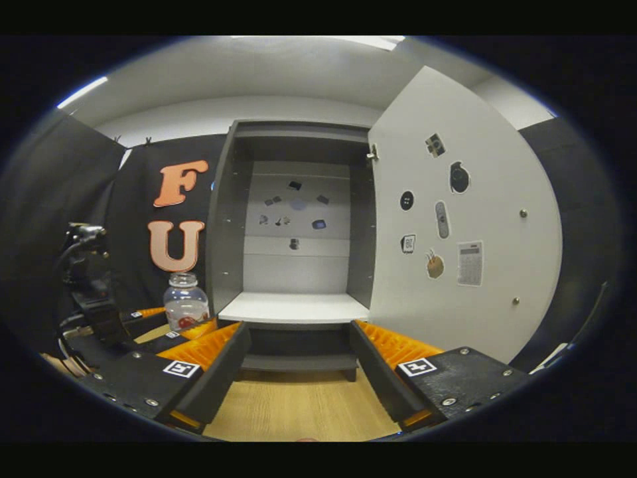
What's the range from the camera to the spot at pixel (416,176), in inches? 12.7 inches
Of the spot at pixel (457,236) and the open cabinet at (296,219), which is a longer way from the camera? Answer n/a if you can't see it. the open cabinet at (296,219)
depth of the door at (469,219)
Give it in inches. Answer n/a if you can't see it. 7.9 inches
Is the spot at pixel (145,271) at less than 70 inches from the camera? yes
